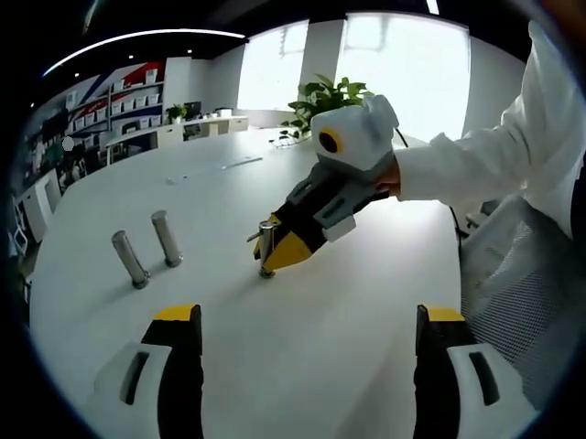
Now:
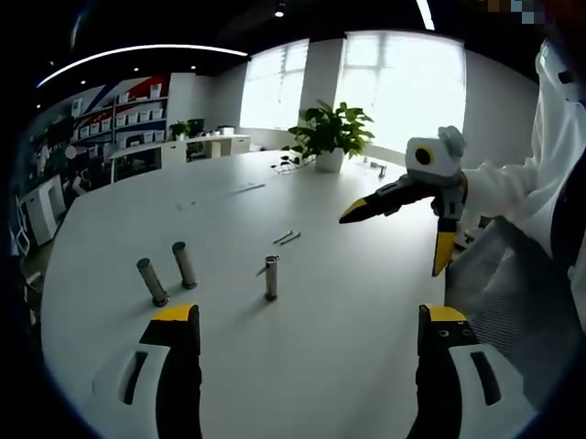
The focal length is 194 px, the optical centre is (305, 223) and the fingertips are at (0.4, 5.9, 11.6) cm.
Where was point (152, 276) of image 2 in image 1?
[129, 252]
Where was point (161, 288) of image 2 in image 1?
[139, 266]
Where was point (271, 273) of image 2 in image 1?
[266, 242]
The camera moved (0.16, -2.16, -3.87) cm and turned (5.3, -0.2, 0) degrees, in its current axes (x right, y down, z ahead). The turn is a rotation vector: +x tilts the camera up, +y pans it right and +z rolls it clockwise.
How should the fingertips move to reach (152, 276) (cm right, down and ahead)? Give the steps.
Same point in image 1: (129, 252)
Lens distortion: too large to triangulate
Depth ≈ 17.0 cm
Right of the camera ≈ -18.0 cm
Down from the camera ≈ 6.2 cm
Offset = (right, down, depth) − fingertips = (-18.0, 6.2, 17.0) − (0.4, 5.9, 11.6) = (-18.4, 0.3, 5.4) cm
Would the fingertips close on that exact spot? no
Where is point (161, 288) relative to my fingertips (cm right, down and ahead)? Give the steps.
Same point in image 1: (139, 266)
Lens distortion: too large to triangulate
Depth ≈ 18.6 cm
Right of the camera ≈ -18.3 cm
Down from the camera ≈ 8.2 cm
Offset = (right, down, depth) − fingertips = (-18.3, 8.2, 18.6) − (0.4, 5.9, 11.6) = (-18.7, 2.3, 7.0) cm
Would the fingertips close on that exact spot? no
